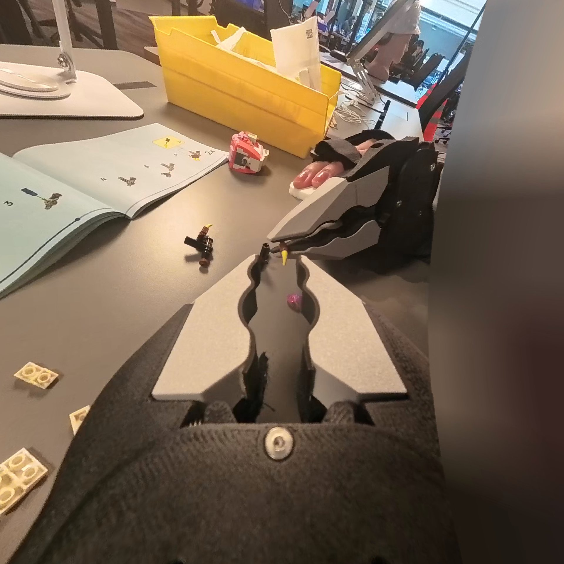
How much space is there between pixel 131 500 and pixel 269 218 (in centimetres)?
26.9

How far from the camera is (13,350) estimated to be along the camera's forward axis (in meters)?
0.13

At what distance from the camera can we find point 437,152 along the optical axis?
0.19m

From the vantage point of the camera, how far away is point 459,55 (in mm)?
4158

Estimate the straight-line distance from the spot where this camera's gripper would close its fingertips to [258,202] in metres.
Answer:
0.17

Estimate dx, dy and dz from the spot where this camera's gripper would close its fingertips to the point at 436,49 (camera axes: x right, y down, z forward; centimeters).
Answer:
(269.7, -403.5, 397.5)

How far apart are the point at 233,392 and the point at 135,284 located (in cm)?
14.9

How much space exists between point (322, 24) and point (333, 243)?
5.96 metres

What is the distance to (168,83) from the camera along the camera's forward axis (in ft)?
1.29

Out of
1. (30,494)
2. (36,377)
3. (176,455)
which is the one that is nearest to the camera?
(176,455)

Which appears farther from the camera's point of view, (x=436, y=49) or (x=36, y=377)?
(x=436, y=49)

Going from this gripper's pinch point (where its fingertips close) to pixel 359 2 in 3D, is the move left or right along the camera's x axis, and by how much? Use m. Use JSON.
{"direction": "right", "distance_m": 1.311}

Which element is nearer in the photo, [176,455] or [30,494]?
[176,455]

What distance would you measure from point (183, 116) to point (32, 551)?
0.50 metres

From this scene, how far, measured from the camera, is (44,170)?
0.22 meters

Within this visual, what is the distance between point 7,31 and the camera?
5.778 feet

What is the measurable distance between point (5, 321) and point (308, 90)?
1.375 ft

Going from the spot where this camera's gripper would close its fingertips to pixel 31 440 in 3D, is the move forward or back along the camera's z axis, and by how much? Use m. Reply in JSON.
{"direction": "back", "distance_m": 0.040}

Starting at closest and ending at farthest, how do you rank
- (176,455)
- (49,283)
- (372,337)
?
(176,455), (372,337), (49,283)

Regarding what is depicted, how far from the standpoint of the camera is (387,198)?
0.19 metres

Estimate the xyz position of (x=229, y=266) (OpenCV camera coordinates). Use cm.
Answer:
(-4.8, -1.4, 21.8)

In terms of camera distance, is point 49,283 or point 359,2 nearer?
point 49,283

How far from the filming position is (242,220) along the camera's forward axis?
10.51 inches

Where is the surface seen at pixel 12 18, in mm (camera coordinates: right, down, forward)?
(-1977, -1936, 1738)

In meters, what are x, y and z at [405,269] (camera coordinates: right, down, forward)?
(0.157, -0.015, 0.300)

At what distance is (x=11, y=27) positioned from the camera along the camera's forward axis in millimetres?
1758

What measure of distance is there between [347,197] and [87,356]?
192mm
